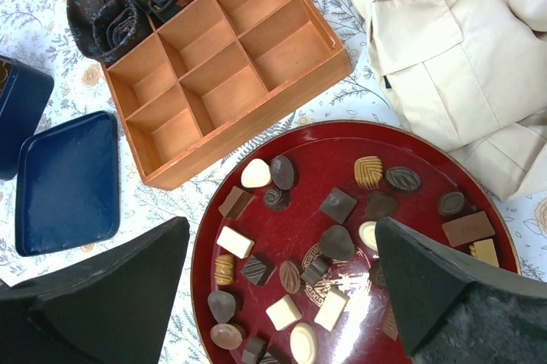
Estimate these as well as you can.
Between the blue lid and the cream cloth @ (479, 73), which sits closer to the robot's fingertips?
The cream cloth.
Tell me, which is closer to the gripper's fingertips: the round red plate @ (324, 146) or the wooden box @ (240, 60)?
The round red plate.
